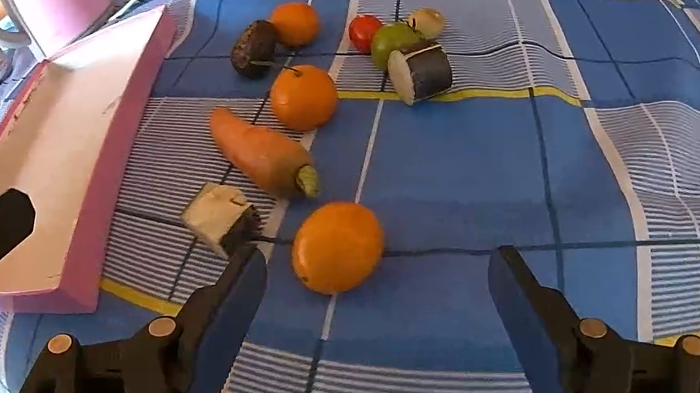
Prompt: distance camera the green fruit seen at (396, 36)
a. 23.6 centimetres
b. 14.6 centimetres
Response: a.

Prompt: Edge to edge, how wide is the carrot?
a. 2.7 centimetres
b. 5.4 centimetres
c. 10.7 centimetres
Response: a.

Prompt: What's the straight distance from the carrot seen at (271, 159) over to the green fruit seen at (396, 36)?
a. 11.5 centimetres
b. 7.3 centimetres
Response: a.

